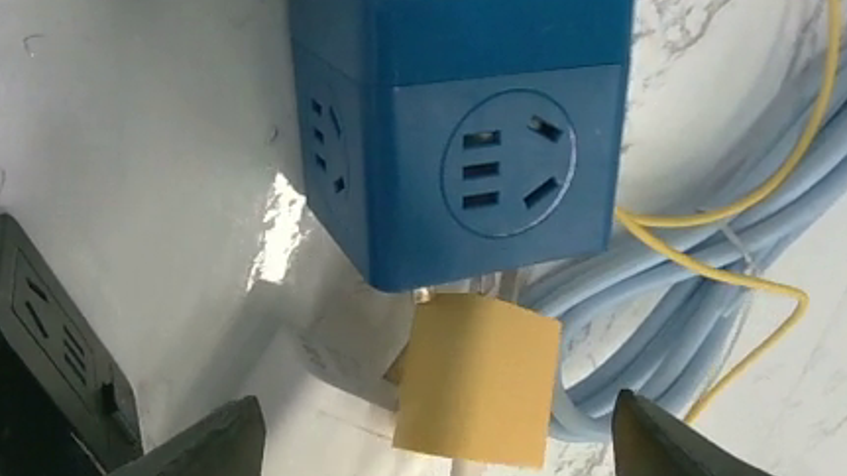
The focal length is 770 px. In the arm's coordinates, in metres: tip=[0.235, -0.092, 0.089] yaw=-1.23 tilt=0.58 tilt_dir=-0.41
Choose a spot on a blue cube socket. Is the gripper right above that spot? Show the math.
Blue cube socket: pixel (464, 79)
Where the gripper would land: (317, 266)
Offset right in the picture: about 0.015 m
Offset up in the picture: about 0.058 m
Picture right, in the arm's axes = (cos(yaw), sin(yaw)) = (cos(-1.23), sin(-1.23)) = (0.334, -0.942)
Picture up, in the arm's axes = (-sin(yaw), cos(yaw)) = (0.942, 0.334)
Move = offset right * picture right + offset up * picture up = 0.015 * (0.334, -0.942) + 0.058 * (0.942, 0.334) = (0.060, 0.005) m
New position = tip + move = (0.235, -0.092) + (0.060, 0.005) = (0.295, -0.087) m
Length of the move = sqrt(0.060^2 + 0.005^2) = 0.060 m
Lined up (within 0.02 m)? 0.060 >= 0.02, so no
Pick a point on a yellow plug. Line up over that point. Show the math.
Yellow plug: pixel (482, 355)
Where the gripper would land: (317, 266)
Offset right in the picture: about 0.030 m
Offset up in the picture: about -0.014 m
Picture right, in the arm's axes = (cos(yaw), sin(yaw)) = (cos(-1.23), sin(-1.23)) = (0.334, -0.942)
Picture up, in the arm's axes = (-sin(yaw), cos(yaw)) = (0.942, 0.334)
Move = offset right * picture right + offset up * picture up = 0.030 * (0.334, -0.942) + (-0.014) * (0.942, 0.334) = (-0.003, -0.033) m
New position = tip + move = (0.235, -0.092) + (-0.003, -0.033) = (0.232, -0.125) m
Length of the move = sqrt((-0.003)^2 + (-0.033)^2) = 0.033 m
Lined up already (within 0.02 m)? 0.033 >= 0.02, so no
